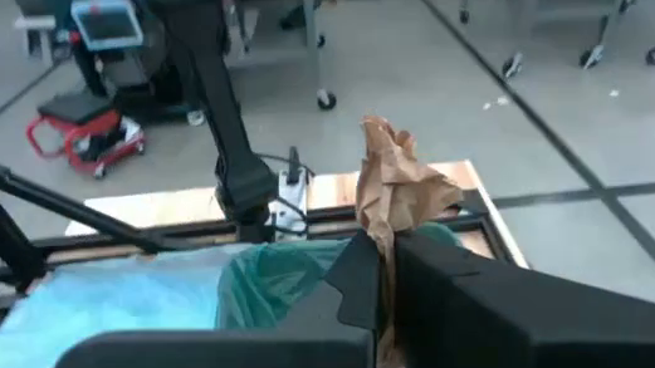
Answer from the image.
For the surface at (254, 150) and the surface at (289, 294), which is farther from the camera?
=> The surface at (254, 150).
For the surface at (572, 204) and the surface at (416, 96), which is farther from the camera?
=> The surface at (416, 96).
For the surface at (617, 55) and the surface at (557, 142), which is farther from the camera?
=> The surface at (617, 55).
